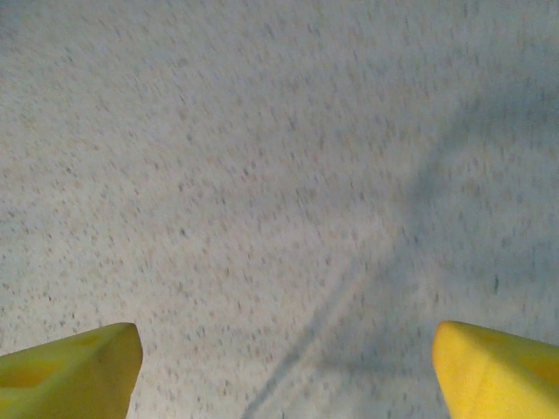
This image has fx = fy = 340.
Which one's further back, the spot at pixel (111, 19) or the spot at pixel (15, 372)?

the spot at pixel (111, 19)

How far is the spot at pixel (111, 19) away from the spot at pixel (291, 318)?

27.4 cm

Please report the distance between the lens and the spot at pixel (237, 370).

20.8 cm

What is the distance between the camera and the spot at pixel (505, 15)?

20.9 cm

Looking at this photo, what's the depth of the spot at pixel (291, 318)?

20.7 cm

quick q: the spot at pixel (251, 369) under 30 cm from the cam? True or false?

true

